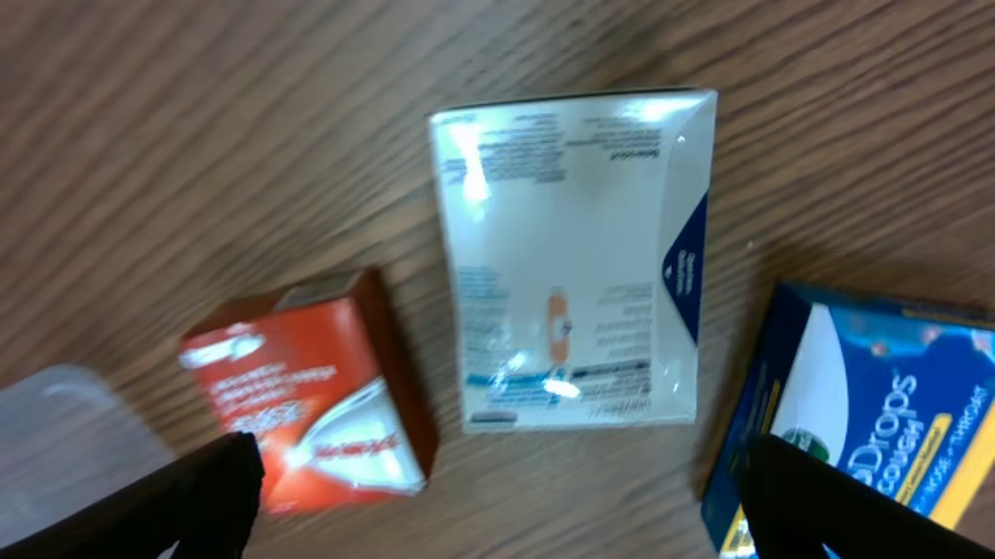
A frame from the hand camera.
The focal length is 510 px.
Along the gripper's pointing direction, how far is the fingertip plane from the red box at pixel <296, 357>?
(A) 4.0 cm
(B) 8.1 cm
(B) 8.1 cm
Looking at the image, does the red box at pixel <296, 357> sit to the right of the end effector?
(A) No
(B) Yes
(A) No
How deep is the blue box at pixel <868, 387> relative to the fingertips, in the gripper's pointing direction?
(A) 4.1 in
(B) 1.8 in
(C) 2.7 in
(C) 2.7 in
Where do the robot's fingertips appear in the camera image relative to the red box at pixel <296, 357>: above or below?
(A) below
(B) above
(A) below
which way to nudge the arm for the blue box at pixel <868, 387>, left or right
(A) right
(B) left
(A) right
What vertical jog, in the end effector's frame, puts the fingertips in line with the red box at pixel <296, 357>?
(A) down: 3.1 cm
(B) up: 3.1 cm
(A) down: 3.1 cm
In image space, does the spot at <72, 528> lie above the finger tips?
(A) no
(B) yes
(A) no
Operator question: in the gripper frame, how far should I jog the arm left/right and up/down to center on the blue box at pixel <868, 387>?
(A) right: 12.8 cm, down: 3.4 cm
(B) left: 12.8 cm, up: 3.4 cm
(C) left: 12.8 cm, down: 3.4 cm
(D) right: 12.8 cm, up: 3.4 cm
(A) right: 12.8 cm, down: 3.4 cm
